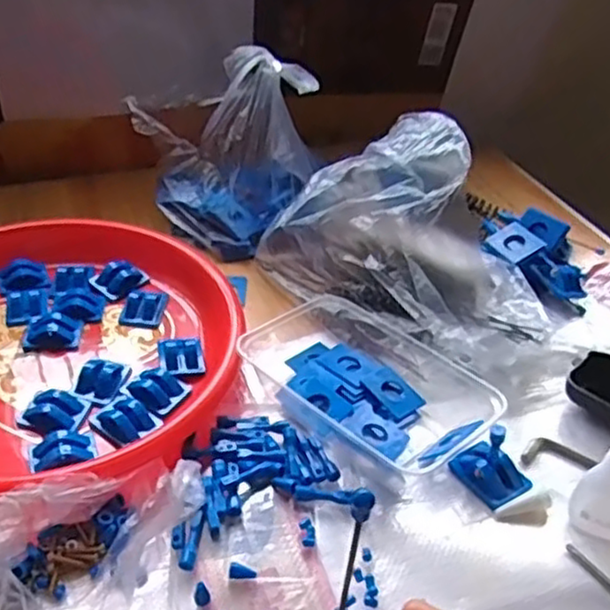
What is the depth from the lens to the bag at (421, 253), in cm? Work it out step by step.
Edge pixels: (375, 142), (503, 364)
Physical span parallel to the image plane: about 20.7 cm
Apparent span = sqrt((503 - 375)^2 + (364 - 142)^2) = 256 px
Focal length: about 710 px
Depth = focal length * physical span / apparent span = 710 * 20.7 / 256 = 57.4 cm
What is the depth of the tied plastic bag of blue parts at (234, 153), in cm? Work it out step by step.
Edge pixels: (236, 48), (236, 261)
Physical span parallel to the image plane: about 19.8 cm
Apparent span = 261 - 48 = 213 px
Depth = focal length * physical span / apparent span = 710 * 19.8 / 213 = 66.0 cm
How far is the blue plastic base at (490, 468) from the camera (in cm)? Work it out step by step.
Edge pixels: (475, 443), (518, 496)
Physical span parallel to the image plane: about 4.3 cm
Apparent span = sqrt((518 - 475)^2 + (496 - 443)^2) = 68 px
Depth = focal length * physical span / apparent span = 710 * 4.3 / 68 = 44.9 cm
